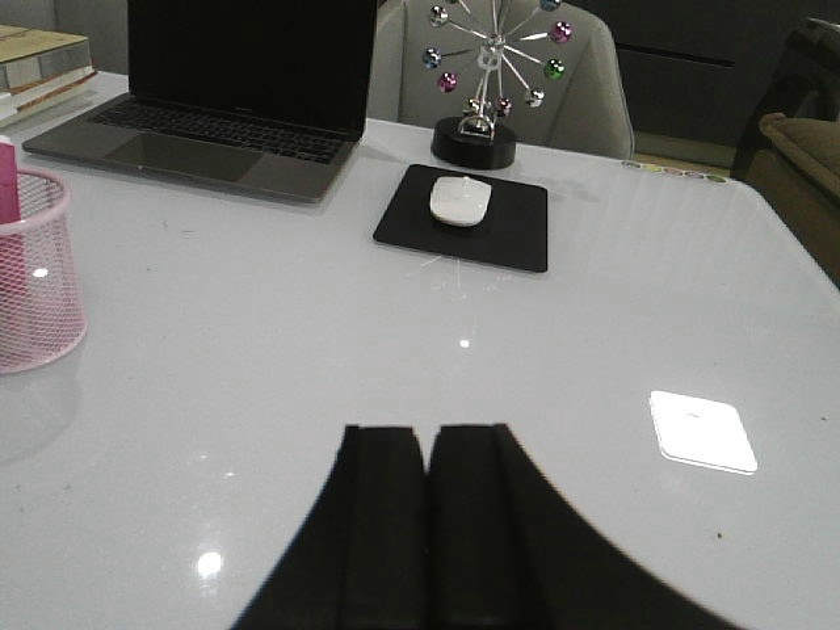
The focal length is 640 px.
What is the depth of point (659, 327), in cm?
53.9
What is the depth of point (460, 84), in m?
1.029
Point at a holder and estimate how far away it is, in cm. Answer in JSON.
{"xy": [42, 314], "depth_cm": 39.5}
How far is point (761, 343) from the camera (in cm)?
54.0
